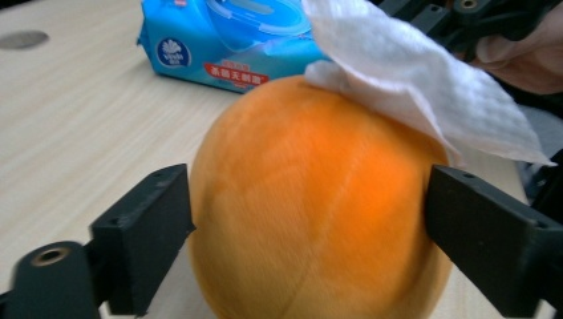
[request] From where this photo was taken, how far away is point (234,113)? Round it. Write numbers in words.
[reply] Ten centimetres.
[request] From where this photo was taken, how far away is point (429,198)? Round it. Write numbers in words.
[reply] Nine centimetres.
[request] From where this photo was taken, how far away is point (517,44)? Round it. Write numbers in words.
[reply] Fourteen centimetres.
